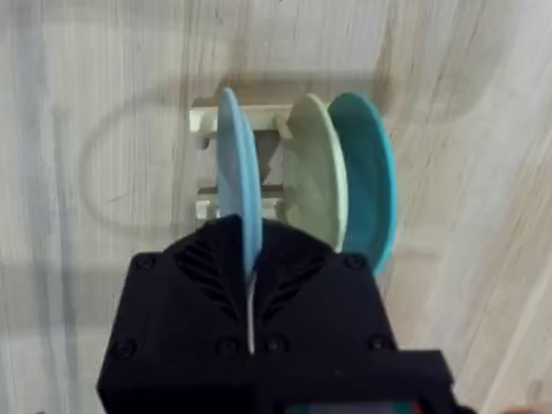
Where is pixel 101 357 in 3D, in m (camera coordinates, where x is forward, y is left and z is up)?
(0.377, 0.160, -0.138)

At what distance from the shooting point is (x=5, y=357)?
1.213 ft

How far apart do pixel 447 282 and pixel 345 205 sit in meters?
0.204

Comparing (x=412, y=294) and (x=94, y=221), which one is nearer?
(x=94, y=221)

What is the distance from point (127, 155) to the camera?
31.0cm

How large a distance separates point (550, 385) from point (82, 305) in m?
0.449

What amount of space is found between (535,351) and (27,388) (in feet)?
1.572

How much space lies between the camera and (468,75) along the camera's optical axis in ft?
1.013

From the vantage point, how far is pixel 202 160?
315mm

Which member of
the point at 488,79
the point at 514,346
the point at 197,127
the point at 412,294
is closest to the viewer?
the point at 197,127

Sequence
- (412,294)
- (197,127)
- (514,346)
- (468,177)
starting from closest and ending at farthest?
(197,127) < (468,177) < (412,294) < (514,346)

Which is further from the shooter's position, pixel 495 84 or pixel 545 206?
pixel 545 206

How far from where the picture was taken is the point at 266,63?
0.294 m

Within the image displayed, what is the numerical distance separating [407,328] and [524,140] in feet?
0.604

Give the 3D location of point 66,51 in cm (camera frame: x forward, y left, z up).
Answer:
(27.9, 14.5, 10.8)

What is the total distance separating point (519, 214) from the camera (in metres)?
0.355

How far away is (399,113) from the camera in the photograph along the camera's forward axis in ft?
1.033

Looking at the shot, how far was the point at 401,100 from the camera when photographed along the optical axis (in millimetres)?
311

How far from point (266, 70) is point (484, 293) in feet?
0.885

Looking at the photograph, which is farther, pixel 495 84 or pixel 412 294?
pixel 412 294

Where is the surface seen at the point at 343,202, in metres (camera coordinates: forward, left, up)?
(0.218, -0.034, 0.002)

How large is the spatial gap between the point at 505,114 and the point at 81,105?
1.019 ft

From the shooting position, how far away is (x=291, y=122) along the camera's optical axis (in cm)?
27.2
